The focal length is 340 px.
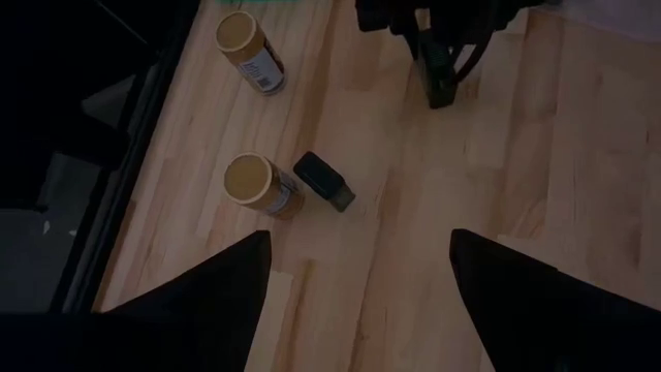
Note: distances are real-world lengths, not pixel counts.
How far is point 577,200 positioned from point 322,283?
0.315 meters

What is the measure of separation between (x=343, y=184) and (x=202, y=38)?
0.398 metres

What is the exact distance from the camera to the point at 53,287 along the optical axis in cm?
159.1

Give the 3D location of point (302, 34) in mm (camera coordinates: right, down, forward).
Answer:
(-48, -242, 523)

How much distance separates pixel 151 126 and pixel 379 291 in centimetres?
44.2

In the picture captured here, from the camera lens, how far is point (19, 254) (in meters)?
1.691

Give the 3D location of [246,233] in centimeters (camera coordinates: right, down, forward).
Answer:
(-12.0, 6.1, 46.5)

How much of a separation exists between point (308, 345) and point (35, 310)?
1862 millimetres

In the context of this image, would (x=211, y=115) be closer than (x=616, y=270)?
No

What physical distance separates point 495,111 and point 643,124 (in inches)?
6.29

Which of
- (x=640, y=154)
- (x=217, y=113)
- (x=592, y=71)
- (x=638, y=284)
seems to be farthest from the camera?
(x=217, y=113)

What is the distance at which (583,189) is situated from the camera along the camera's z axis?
1.249 feet

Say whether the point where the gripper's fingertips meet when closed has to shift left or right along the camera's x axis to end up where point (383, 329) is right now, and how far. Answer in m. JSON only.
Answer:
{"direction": "right", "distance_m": 0.050}

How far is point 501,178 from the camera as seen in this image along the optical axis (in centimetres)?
40.4

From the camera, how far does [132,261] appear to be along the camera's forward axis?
49.6 centimetres

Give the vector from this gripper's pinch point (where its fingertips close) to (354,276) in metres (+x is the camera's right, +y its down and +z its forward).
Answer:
(0.017, 0.090, 0.307)

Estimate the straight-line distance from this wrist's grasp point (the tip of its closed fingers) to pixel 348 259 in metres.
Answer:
0.321

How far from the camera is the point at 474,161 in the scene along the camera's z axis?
0.416m

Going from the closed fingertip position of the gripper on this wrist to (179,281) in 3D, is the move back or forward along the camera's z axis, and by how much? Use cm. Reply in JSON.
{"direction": "back", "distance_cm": 3.9}

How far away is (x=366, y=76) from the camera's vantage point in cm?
47.9

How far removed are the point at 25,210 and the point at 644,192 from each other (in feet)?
7.912

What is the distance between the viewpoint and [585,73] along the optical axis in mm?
410

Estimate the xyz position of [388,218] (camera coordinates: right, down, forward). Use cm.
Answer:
(7.1, 3.7, 42.4)

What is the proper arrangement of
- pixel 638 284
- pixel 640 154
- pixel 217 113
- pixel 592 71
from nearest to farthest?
pixel 638 284 < pixel 640 154 < pixel 592 71 < pixel 217 113

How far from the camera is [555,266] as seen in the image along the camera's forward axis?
369mm

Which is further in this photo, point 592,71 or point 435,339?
point 592,71

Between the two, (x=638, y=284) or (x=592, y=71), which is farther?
(x=592, y=71)
